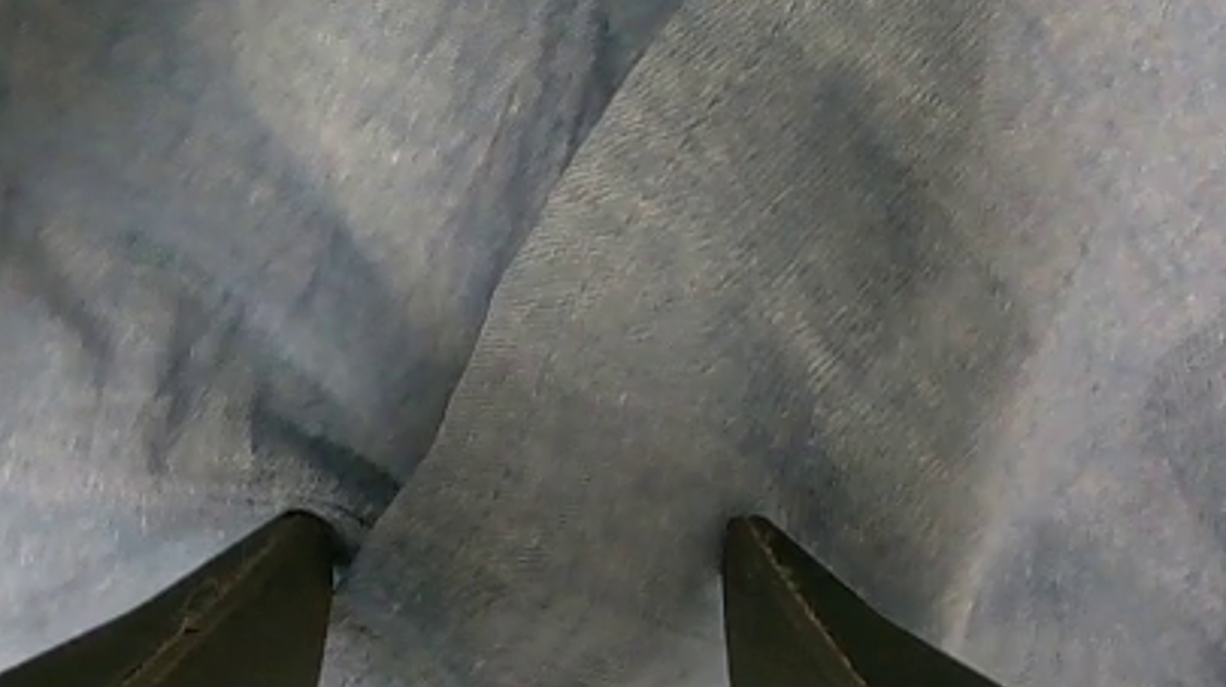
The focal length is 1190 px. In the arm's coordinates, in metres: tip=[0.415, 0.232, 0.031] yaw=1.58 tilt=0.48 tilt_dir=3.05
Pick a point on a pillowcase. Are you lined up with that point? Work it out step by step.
Pillowcase: at (1027, 125)
Where the gripper would land: (522, 540)
Offset right in the image ≈ 0.057 m
Offset up in the image ≈ 0.051 m
Image right, in the arm's axes = (cos(yaw), sin(yaw)) = (cos(1.58), sin(1.58)) = (-0.009, 1.000)
Image up, in the arm's axes = (-sin(yaw), cos(yaw)) = (-1.000, -0.009)
Move = offset right × image right + offset up × image up = 0.057 × (-0.009, 1.000) + 0.051 × (-1.000, -0.009) = (-0.052, 0.057) m
Goal = tip + move = (0.415, 0.232) + (-0.052, 0.057) = (0.363, 0.289) m
Distance to move = √((-0.052)² + 0.057²) = 0.077 m
Lined up (within 0.02 m)? 0.077 ≥ 0.02, so no
